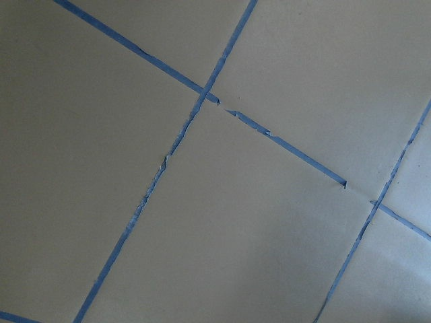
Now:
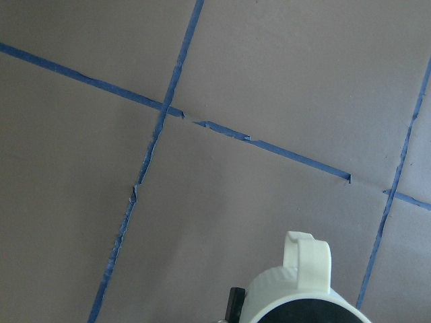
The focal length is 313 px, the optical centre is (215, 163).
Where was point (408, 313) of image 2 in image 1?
[369, 308]
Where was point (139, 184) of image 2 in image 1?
[170, 154]
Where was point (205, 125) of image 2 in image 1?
[235, 114]
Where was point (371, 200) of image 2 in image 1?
[359, 206]
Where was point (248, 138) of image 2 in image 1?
[268, 133]
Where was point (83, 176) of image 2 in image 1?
[125, 139]
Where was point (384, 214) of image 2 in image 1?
[367, 221]
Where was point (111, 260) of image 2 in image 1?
[134, 216]
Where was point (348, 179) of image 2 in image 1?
[344, 185]
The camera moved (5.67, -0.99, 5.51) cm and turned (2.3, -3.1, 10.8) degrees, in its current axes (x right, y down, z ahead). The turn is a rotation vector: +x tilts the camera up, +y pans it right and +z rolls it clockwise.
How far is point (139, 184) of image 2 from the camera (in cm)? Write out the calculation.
Same point in image 1: (170, 154)
Lens distortion: small
Without the rotation = (170, 154) rotated by (-2.3, 3.1, -10.8) degrees = (187, 173)
Disparity in x = 187 - 139 = 48 px
Pixels from centre = 187 - 215 = -28 px
Depth = (focal length × move right - pixels from centre × move ahead) / disparity = (313 × 5.67 - (-28) × 5.51) / 48 = (1774.71 - (-154.28)) / 48 = 1928.99 / 48 = 40.2 cm
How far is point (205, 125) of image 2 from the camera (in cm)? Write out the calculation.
Same point in image 1: (235, 114)
Lens distortion: small
Without the rotation = (235, 114) rotated by (-2.3, 3.1, -10.8) degrees = (243, 122)
Disparity in x = 243 - 205 = 38 px
Pixels from centre = 243 - 215 = 28 px
Depth = (focal length × move right - pixels from centre × move ahead) / disparity = (313 × 5.67 - 28 × 5.51) / 38 = (1774.71 - 154.28) / 38 = 1620.43 / 38 = 42.6 cm
